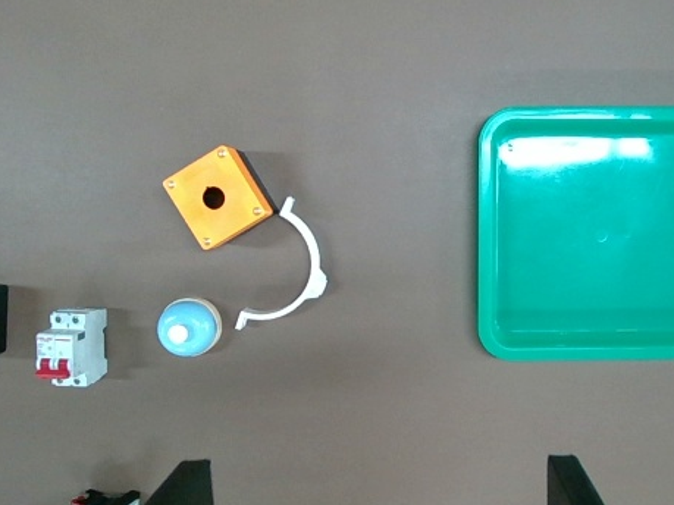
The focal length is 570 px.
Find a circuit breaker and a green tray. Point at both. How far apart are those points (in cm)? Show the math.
Circuit breaker: at (69, 350), depth ≈ 55.8 cm
Green tray: at (638, 222), depth ≈ 61.4 cm
Gap across the image ≈ 59.7 cm
Depth gap = 61.4 − 55.8 = 5.6 cm
Total distance = √(gap across the image² + depth gap²) = √(59.7² + 5.6²) = 60.0 cm
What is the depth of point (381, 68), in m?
0.595
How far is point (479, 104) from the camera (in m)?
0.600
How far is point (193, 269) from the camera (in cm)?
61.6
